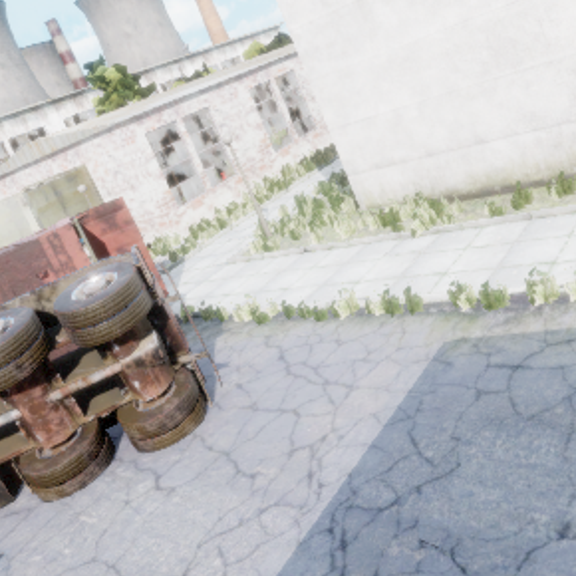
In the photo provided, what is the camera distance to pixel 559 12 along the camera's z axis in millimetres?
11559

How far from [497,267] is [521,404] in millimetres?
3972

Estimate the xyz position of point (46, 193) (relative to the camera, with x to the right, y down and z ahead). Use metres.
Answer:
(-9.41, -3.82, 24.72)

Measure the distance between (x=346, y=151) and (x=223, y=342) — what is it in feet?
20.5

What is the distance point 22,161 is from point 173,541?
948 inches

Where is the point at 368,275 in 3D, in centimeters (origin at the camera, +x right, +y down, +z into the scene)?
(166, -34, 1310)

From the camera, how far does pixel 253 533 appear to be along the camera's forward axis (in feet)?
24.7

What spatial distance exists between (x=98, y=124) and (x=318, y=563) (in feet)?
70.6

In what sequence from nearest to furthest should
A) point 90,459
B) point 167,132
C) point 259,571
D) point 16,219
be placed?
point 259,571
point 90,459
point 16,219
point 167,132

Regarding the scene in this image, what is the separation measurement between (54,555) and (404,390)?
4950 millimetres

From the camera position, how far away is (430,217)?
14.2 m

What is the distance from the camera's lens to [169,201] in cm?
2432

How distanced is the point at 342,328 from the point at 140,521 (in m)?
4.49

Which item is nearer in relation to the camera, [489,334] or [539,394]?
[539,394]

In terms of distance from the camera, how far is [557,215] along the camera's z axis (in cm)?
1192

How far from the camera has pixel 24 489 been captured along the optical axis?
10833 mm

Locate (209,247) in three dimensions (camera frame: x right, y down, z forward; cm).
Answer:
(-263, -150, 2151)

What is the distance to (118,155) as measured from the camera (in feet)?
78.9

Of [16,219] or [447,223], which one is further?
[16,219]

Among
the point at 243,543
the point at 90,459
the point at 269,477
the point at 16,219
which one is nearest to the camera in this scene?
the point at 243,543

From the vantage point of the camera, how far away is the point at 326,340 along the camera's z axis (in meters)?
11.2

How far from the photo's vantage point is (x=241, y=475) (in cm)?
861
